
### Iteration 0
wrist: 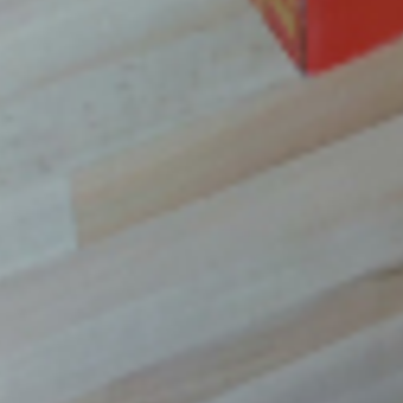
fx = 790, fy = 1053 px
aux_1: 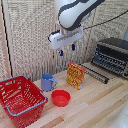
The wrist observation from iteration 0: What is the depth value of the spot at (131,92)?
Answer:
The distance between the lens and the spot at (131,92) is 382 mm.

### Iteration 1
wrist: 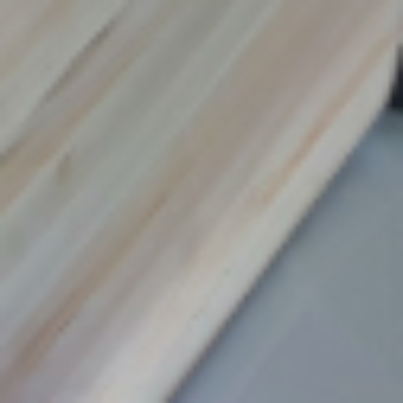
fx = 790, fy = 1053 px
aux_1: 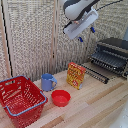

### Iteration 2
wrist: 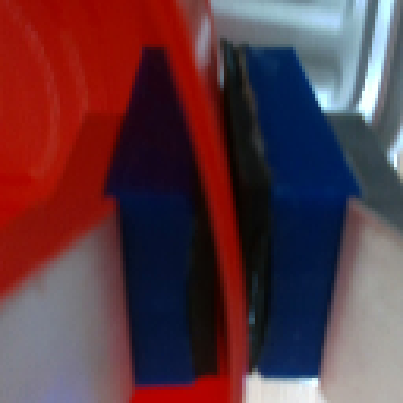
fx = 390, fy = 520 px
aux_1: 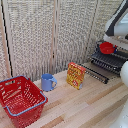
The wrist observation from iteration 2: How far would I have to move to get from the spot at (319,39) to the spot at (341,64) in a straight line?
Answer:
From the spot at (319,39) to the spot at (341,64) it is 18 mm.
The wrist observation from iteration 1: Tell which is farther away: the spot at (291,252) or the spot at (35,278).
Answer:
Of the spot at (291,252) and the spot at (35,278), the camera is farther from the spot at (291,252).
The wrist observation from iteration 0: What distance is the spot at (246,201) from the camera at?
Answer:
Looking through the camera, the spot at (246,201) is about 432 mm away.
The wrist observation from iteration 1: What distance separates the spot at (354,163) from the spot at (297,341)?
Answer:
Taking depth into account, the spot at (354,163) and the spot at (297,341) are 156 mm apart.
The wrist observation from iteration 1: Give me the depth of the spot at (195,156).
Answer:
The distance from the camera to the spot at (195,156) is 625 mm.
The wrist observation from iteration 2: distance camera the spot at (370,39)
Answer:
The z-distance from the camera to the spot at (370,39) is 240 mm.
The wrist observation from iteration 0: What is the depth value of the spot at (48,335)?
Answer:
The spot at (48,335) appears at a camera distance of 420 mm.
